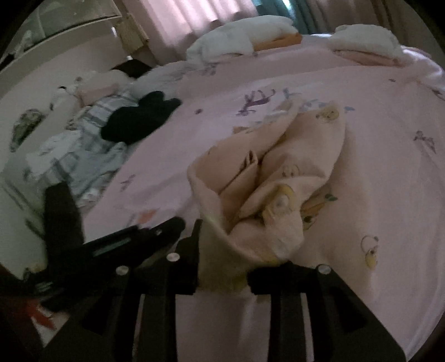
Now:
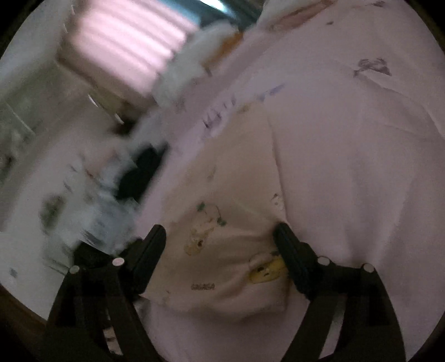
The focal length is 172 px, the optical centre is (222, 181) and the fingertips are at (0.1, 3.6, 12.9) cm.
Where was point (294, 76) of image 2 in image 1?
[363, 109]
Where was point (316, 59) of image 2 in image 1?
[382, 105]
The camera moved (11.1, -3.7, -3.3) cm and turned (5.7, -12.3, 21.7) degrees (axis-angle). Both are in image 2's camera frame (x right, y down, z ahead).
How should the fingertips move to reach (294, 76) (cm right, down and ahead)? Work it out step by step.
Match in image 1: (363, 109)
Lens distortion: too large to triangulate
Depth by eye ~ 18.8 cm
Right of the camera ~ 9.8 cm
Down from the camera ~ -14.4 cm
Offset = (right, down, depth) - fingertips = (9.8, -14.4, 18.8) - (0.1, 3.6, 12.9) = (9.7, -18.0, 5.9) cm
Would the fingertips close on that exact spot? no
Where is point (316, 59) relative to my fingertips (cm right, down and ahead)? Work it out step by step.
Match in image 1: (382, 105)
Lens distortion: too large to triangulate
Depth by eye ~ 16.5 cm
Right of the camera ~ 12.9 cm
Down from the camera ~ -17.0 cm
Offset = (right, down, depth) - fingertips = (12.9, -17.0, 16.5) - (0.1, 3.6, 12.9) = (12.8, -20.6, 3.6) cm
Would the fingertips close on that exact spot? no
